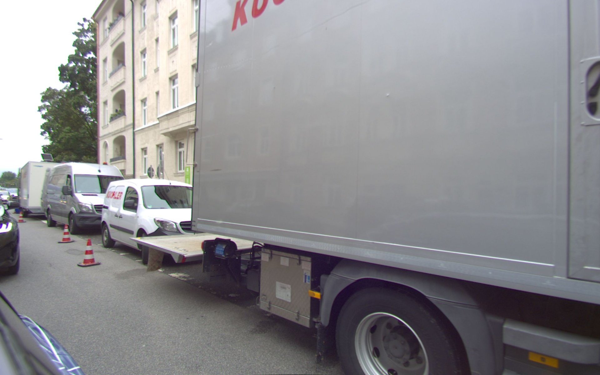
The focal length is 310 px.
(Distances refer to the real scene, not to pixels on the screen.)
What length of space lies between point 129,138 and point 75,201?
16.4 m

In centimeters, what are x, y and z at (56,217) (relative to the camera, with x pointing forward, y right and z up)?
(1181, -904, -114)

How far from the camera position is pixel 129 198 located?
286 inches

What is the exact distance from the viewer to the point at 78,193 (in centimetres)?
1062

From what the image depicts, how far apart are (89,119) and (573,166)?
178ft

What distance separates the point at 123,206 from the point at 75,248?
2.97 m

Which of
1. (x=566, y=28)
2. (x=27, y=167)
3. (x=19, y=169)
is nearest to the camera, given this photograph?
(x=566, y=28)

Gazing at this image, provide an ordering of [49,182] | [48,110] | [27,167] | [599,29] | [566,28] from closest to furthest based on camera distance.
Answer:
[599,29] → [566,28] → [49,182] → [27,167] → [48,110]

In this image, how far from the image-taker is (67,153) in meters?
38.8

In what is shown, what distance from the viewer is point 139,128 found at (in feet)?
77.7

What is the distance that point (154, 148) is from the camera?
21.7 metres

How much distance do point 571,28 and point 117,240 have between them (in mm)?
8444

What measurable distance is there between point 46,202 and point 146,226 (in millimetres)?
10330

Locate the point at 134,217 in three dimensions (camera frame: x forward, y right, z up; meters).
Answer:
(6.60, -3.40, -0.64)

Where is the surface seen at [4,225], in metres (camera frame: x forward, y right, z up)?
(5.23, -4.87, -0.64)

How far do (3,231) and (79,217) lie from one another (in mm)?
5432

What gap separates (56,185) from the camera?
1264cm

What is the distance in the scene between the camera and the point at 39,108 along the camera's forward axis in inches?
1550

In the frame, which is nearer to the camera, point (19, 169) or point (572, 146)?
point (572, 146)

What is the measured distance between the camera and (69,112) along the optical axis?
40564 mm

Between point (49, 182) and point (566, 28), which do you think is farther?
point (49, 182)

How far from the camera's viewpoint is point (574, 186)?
137 cm

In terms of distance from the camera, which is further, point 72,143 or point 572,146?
point 72,143
